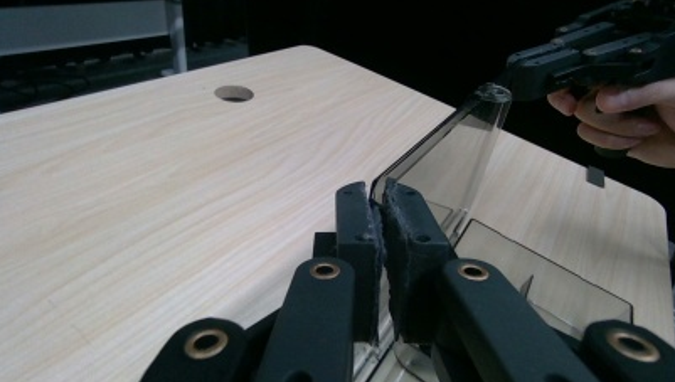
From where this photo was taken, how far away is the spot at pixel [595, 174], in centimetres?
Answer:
48.0cm.
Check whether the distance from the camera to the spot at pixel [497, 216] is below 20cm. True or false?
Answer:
False.
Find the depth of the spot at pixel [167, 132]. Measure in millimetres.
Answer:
389mm.
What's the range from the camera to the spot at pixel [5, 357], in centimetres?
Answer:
20.2cm.
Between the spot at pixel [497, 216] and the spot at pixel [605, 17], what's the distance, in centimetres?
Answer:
19.4cm.
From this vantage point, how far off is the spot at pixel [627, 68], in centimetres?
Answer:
21.6cm.
